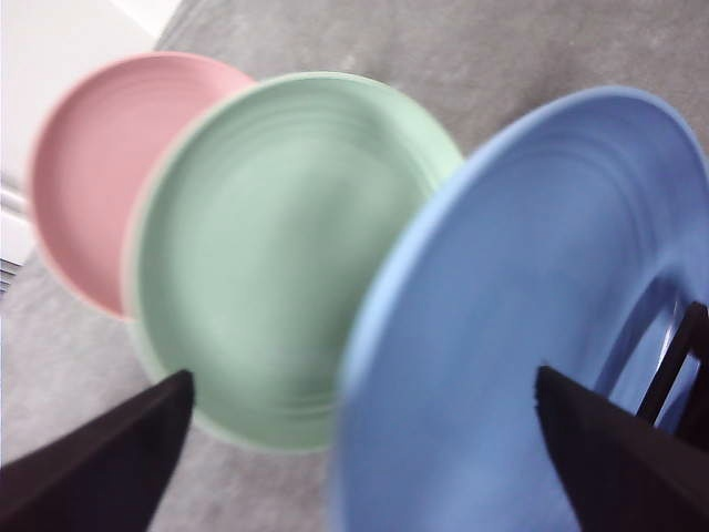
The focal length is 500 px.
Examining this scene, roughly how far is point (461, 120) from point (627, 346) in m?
0.216

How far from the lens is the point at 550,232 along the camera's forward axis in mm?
173

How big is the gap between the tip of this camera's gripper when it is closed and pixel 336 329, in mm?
165

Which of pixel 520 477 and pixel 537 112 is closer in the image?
pixel 537 112

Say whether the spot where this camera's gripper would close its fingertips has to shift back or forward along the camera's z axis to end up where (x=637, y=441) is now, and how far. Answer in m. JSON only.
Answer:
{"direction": "back", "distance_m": 0.039}

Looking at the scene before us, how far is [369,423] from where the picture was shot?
12.9cm

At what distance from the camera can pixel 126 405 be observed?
0.102m

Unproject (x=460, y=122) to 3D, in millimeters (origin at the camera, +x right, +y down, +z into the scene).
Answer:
(74, -108, 382)

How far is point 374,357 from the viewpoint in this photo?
11.9 cm

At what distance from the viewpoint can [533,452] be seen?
0.208m

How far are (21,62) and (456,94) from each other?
125.6 centimetres

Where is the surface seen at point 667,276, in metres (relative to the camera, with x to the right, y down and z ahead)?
(0.134, 0.005, 0.222)

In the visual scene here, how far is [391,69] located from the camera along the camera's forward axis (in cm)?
44.7

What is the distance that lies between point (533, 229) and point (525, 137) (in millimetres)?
43

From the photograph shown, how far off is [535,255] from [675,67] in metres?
0.219

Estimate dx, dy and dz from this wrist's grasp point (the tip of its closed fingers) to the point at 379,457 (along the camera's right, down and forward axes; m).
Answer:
(0.003, 0.023, 0.014)

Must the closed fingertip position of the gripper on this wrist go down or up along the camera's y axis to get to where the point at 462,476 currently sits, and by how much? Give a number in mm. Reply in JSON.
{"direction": "down", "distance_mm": 47}

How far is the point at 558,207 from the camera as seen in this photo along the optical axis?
0.170m

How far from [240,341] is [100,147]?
0.660 ft

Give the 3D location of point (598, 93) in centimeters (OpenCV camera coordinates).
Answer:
(6.6, -4.8, 14.1)

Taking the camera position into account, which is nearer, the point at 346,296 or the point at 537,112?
the point at 537,112

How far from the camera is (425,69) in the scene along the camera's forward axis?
423mm

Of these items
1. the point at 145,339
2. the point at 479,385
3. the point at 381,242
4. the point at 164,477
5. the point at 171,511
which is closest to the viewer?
the point at 164,477

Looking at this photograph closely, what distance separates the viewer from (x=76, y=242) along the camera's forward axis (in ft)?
1.176

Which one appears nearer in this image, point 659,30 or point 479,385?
point 479,385

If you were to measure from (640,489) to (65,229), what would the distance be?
1.237 ft

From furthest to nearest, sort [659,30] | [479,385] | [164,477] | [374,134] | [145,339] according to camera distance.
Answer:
[659,30] → [374,134] → [145,339] → [479,385] → [164,477]
